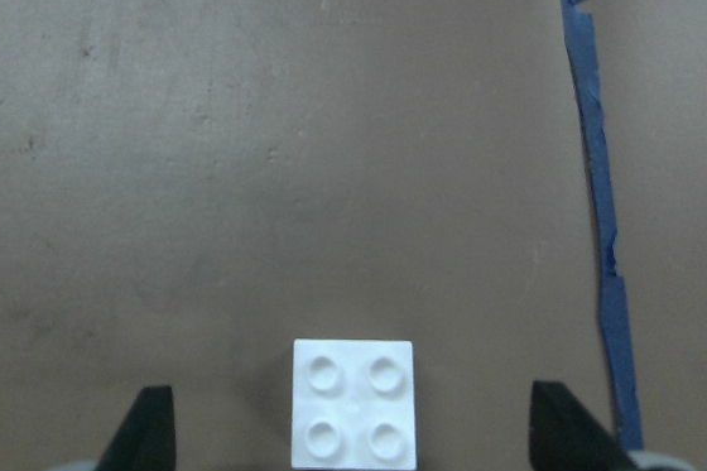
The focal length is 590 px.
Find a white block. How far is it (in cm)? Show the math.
Position in the image: (351, 385)
Edge pixels: (293, 405), (413, 405)
Span in pixels = 413 - 293 = 120 px
True span ~ 3.1 cm
Depth = focal length * true span / span in pixels = 590 * 3.1 / 120 = 15.2 cm
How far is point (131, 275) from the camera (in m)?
0.183
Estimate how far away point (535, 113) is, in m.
0.193
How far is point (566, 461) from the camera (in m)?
0.125
